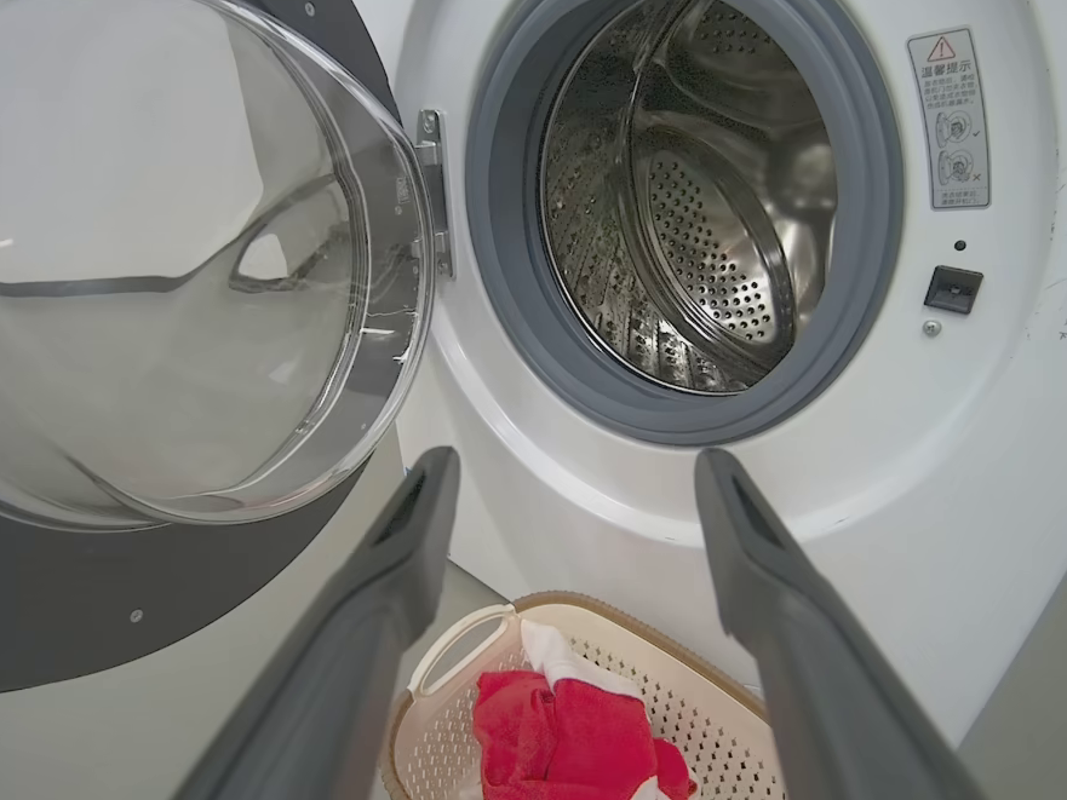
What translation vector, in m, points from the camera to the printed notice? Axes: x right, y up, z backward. (0.181, 0.144, -0.268)
